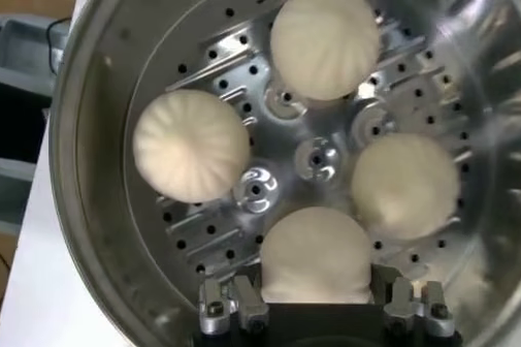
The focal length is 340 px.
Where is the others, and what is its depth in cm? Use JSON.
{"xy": [192, 145], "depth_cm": 20.8}
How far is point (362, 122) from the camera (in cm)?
25.7
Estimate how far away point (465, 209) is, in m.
0.262
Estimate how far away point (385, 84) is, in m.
0.257
